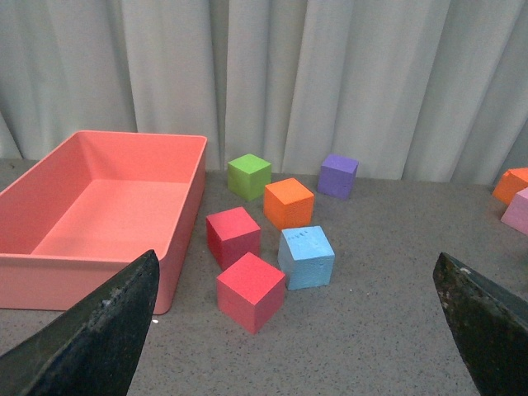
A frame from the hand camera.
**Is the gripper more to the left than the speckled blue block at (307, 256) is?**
Yep

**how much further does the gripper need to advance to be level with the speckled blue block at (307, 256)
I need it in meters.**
The speckled blue block at (307, 256): 0.253 m.

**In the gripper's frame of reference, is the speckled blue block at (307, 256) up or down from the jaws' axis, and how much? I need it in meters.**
Go 0.204 m down.

